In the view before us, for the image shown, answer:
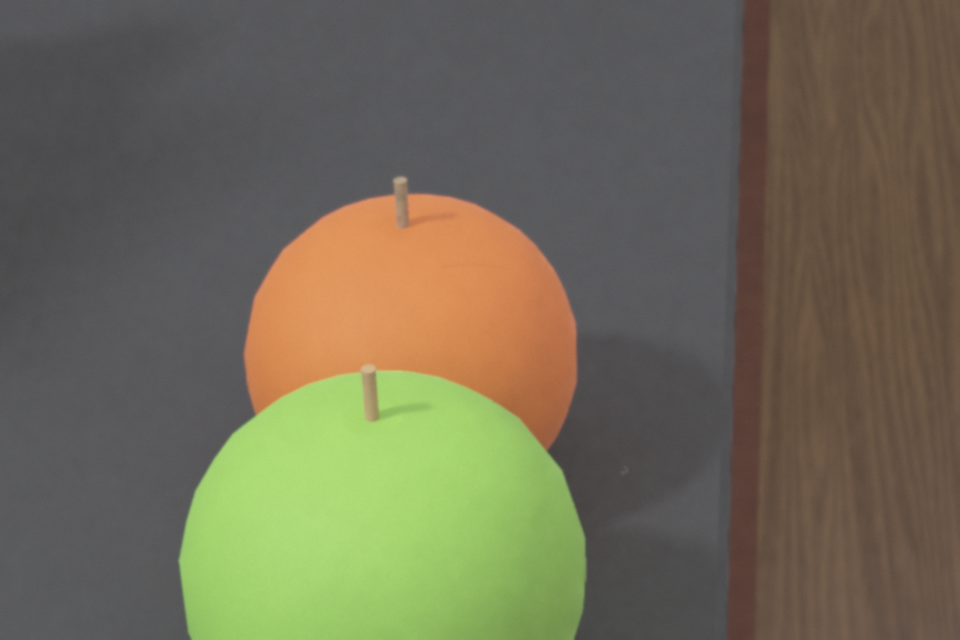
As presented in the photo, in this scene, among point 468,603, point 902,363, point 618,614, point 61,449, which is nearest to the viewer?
point 468,603

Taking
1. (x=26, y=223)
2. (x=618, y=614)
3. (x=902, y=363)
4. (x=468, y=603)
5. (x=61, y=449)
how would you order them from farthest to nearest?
(x=902, y=363) > (x=26, y=223) > (x=61, y=449) > (x=618, y=614) > (x=468, y=603)

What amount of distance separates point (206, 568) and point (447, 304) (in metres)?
0.078

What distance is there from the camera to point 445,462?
444 millimetres

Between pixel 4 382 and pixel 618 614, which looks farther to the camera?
pixel 4 382

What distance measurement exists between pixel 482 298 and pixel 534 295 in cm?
1.3

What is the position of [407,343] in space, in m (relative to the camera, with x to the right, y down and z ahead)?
(-0.014, 0.004, 0.496)

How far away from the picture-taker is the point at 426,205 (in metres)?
0.520

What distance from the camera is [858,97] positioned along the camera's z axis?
7.319 ft

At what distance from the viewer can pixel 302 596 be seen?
0.437 meters

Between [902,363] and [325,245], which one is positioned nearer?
[325,245]

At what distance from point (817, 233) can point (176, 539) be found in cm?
156.2

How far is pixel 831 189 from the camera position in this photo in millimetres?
2110

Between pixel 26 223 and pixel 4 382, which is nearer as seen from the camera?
pixel 4 382

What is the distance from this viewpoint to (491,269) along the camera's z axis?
50.7 cm

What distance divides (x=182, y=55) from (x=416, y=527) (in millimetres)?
294

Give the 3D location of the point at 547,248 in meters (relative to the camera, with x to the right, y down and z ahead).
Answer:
(0.016, -0.017, 0.617)

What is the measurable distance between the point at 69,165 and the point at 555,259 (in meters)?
0.129

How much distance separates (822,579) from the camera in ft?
5.614

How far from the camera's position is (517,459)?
453 millimetres

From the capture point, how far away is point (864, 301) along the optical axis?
1976mm

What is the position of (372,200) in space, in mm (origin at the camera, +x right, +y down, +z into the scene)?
(-21, -24, 527)

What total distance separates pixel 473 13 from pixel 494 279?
0.734ft
